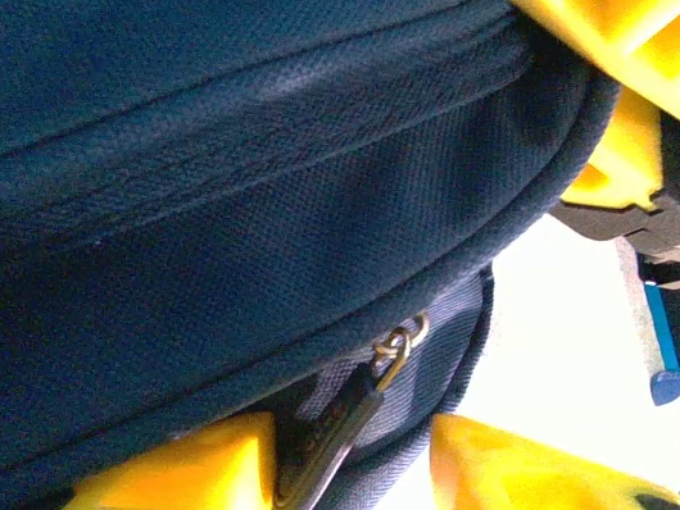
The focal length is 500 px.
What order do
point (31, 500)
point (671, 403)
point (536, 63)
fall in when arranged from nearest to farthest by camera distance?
1. point (31, 500)
2. point (536, 63)
3. point (671, 403)

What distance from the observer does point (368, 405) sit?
0.09 metres

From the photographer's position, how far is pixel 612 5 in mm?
69

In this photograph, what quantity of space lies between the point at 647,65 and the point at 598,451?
0.40 m

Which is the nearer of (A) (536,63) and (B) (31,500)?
(B) (31,500)

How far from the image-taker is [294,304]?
0.07 meters

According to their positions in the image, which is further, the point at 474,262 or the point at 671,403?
the point at 671,403

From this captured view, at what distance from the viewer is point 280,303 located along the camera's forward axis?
0.236ft

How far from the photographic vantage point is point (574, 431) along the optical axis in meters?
0.37

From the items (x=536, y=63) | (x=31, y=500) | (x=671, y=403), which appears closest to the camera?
(x=31, y=500)

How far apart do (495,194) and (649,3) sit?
0.03m

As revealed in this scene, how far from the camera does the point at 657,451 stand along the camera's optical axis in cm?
46.5

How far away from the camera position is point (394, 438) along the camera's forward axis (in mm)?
99

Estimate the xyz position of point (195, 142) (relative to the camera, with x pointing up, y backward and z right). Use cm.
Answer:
(1.5, -6.6, -1.9)

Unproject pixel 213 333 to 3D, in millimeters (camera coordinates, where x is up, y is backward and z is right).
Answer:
(-11, -69, -17)

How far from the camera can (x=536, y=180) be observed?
0.08 metres

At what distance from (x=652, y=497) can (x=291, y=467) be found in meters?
0.06

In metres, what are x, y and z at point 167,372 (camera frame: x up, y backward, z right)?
(-0.016, -0.067, -0.023)

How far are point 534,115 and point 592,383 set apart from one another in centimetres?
38.9

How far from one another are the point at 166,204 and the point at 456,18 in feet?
0.16

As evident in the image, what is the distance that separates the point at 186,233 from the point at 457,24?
5.0 cm

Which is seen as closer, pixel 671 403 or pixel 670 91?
pixel 670 91

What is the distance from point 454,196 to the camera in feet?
0.26
